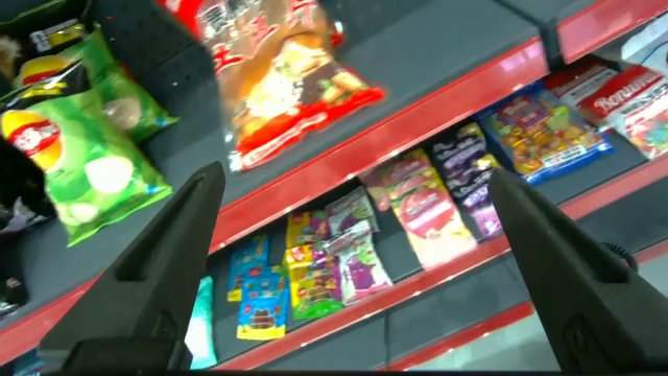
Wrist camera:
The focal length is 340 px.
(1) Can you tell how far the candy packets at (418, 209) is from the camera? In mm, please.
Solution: approximately 697 millimetres
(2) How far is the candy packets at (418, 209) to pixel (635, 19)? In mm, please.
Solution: approximately 436 millimetres
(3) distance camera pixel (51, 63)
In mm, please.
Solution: approximately 441 millimetres
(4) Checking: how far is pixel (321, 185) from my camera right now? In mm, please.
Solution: approximately 367 millimetres
